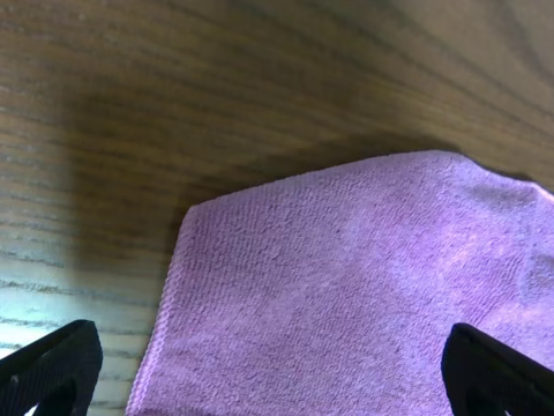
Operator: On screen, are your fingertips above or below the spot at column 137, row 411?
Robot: above
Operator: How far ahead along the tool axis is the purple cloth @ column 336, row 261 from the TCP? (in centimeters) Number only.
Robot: 6.6
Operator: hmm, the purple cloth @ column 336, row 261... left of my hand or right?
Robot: right
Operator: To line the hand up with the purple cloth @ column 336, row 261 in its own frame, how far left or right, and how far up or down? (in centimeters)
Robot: 3.0 to the right; 2.0 down
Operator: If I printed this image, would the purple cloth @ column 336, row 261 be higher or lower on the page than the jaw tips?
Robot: higher
